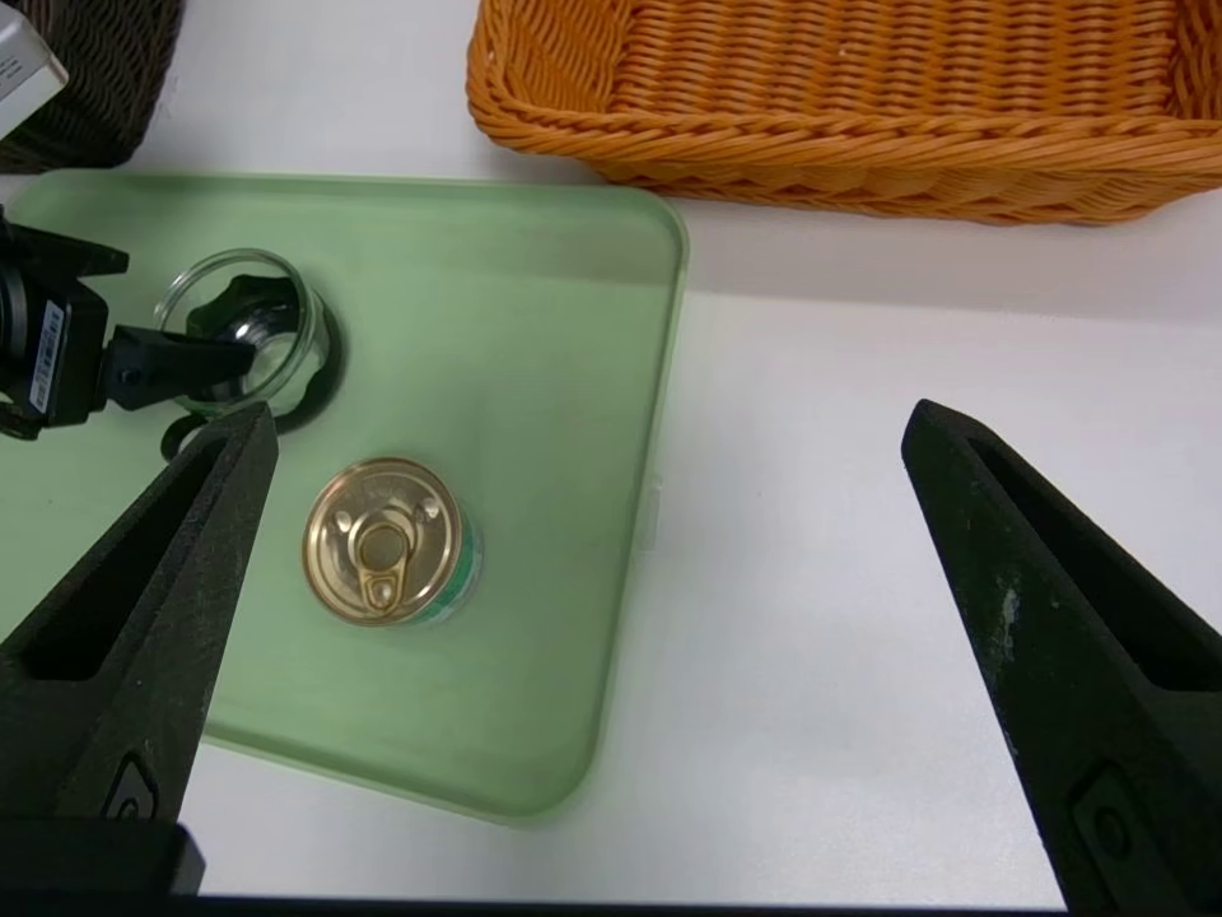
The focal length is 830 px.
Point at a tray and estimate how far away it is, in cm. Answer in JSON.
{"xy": [494, 284], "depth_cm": 38.2}
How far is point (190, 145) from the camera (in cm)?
46.0
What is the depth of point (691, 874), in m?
0.29
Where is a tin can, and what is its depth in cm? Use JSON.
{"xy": [392, 539], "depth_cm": 31.9}
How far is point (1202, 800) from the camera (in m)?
0.06
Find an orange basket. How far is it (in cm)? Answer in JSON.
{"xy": [964, 93], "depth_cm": 34.9}
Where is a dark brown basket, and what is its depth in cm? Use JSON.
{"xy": [105, 61], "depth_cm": 42.4}
